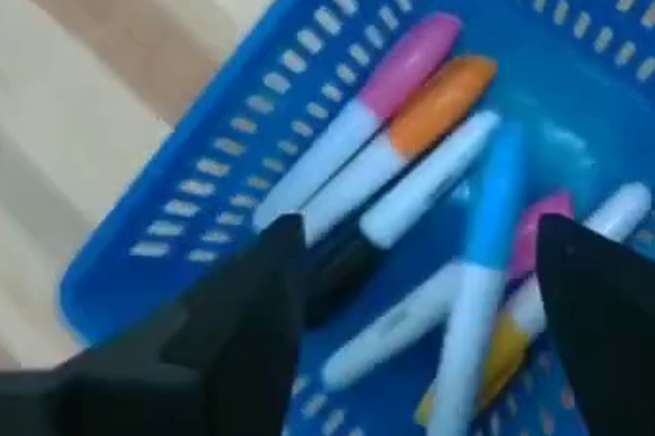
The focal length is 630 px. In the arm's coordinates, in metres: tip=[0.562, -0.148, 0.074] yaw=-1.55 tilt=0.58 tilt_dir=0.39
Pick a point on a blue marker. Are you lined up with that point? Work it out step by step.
Blue marker: pixel (502, 183)
Where the gripper would land: (458, 237)
Offset right in the image ≈ 0.013 m
Offset up in the image ≈ 0.015 m
Image right, in the arm's axes = (cos(yaw), sin(yaw)) = (cos(-1.55), sin(-1.55)) = (0.021, -1.000)
Image up, in the arm's axes = (-sin(yaw), cos(yaw)) = (1.000, 0.021)
Move = offset right × image right + offset up × image up = 0.013 × (0.021, -1.000) + 0.015 × (1.000, 0.021) = (0.015, -0.013) m
New position = tip + move = (0.562, -0.148) + (0.015, -0.013) = (0.577, -0.161) m
Distance to move = √(0.015² + (-0.013)²) = 0.01985 m
Lined up (within 0.02 m)? 0.01985 < 0.02, so yes
